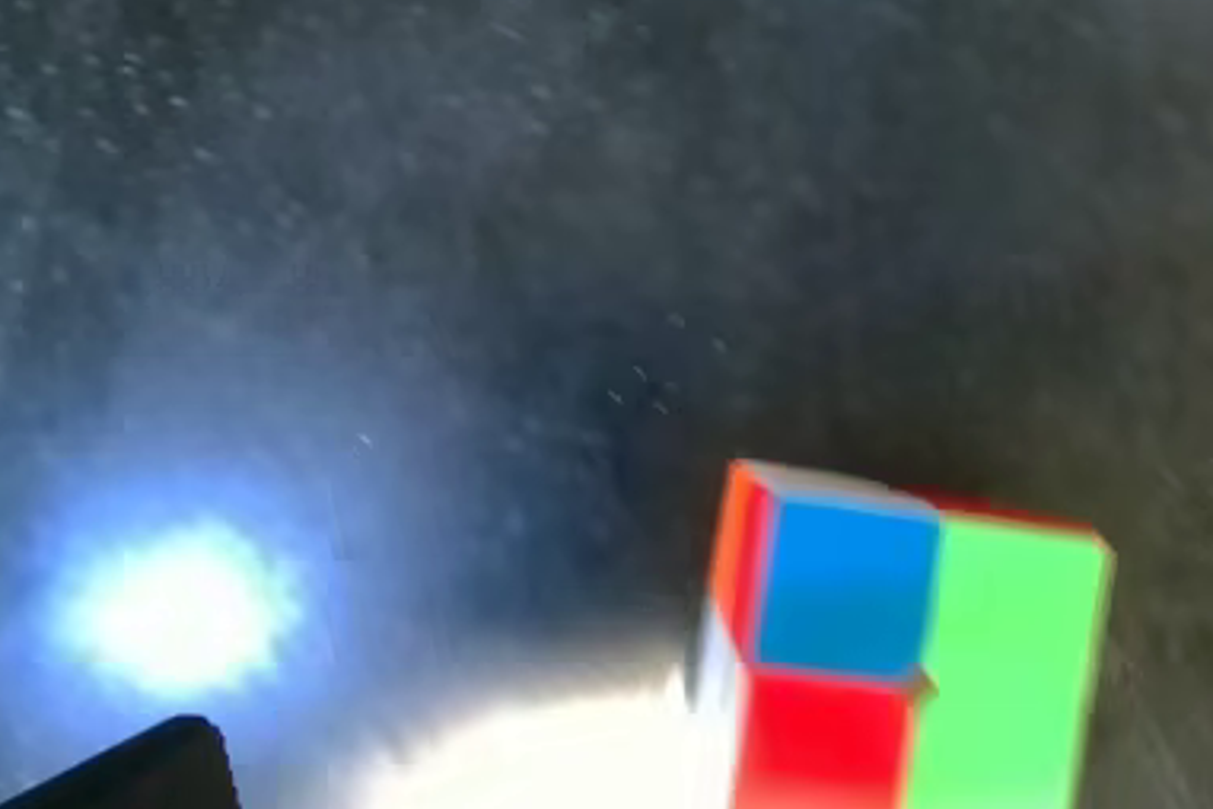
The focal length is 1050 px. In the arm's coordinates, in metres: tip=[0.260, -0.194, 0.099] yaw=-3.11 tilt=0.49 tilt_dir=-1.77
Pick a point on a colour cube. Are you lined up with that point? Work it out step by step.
Colour cube: pixel (902, 632)
Going straight down, the gripper lands at: (675, 585)
Gap right in the image ≈ 0.028 m
Gap up in the image ≈ 0.003 m
Image right, in the arm's axes = (cos(yaw), sin(yaw)) = (cos(-3.11), sin(-3.11)) = (-1.000, -0.032)
Image up, in the arm's axes = (-sin(yaw), cos(yaw)) = (0.032, -1.000)
Move = gap right * image right + gap up * image up = 0.028 * (-1.000, -0.032) + 0.003 * (0.032, -1.000) = (-0.028, -0.004) m
Target = tip + move = (0.260, -0.194) + (-0.028, -0.004) = (0.232, -0.198) m
Distance to move = sqrt((-0.028)^2 + (-0.004)^2) = 0.028 m
Lined up (within 0.02 m)? 0.028 >= 0.02, so no
